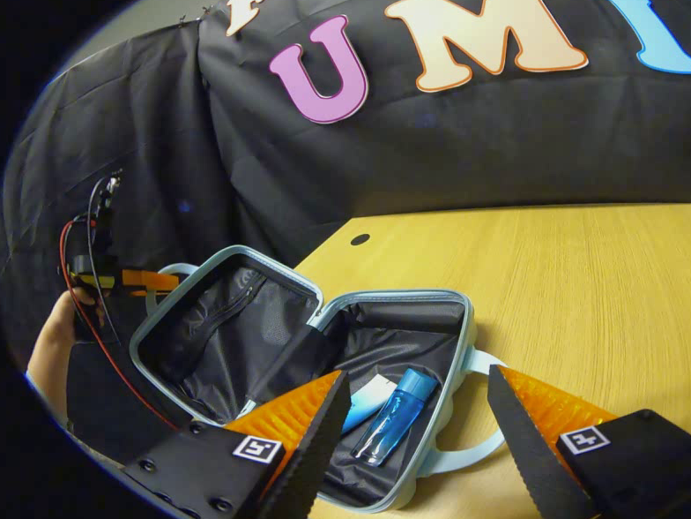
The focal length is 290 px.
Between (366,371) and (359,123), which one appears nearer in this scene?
(366,371)

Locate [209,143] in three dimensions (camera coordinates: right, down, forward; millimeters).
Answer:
(-522, -455, 864)

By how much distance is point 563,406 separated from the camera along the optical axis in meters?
0.07

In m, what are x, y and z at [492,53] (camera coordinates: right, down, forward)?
(0.252, -0.469, 0.360)

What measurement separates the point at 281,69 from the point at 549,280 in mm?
838

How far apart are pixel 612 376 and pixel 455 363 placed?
7.68 inches

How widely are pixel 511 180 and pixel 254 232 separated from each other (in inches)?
33.94

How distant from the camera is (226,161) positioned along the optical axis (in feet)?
3.04

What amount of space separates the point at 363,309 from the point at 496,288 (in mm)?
211

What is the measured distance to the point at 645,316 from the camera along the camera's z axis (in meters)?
0.20

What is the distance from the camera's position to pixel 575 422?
6.1 cm

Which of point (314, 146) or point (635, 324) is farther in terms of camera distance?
point (314, 146)

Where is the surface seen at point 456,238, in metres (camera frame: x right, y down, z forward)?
(0.229, -0.050, 0.557)

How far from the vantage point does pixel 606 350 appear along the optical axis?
0.21 meters

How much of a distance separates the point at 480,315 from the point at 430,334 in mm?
82

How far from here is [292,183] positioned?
32.88 inches

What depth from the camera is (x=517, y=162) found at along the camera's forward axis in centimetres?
48.1

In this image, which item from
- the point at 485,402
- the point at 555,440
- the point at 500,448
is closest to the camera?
the point at 555,440

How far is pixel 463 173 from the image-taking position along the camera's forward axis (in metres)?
0.56

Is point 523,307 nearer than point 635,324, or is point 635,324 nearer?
point 635,324

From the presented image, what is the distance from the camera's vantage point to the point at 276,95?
662 millimetres

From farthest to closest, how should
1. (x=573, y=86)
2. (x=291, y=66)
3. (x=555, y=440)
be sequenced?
(x=291, y=66), (x=573, y=86), (x=555, y=440)

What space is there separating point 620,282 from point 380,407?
1.308 ft
